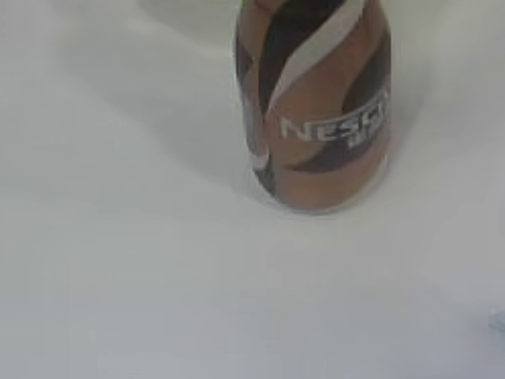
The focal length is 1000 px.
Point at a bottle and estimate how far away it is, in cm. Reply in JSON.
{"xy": [310, 29], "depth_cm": 32.0}
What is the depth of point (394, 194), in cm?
41.8
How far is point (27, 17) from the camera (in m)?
0.452
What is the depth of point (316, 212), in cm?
41.3
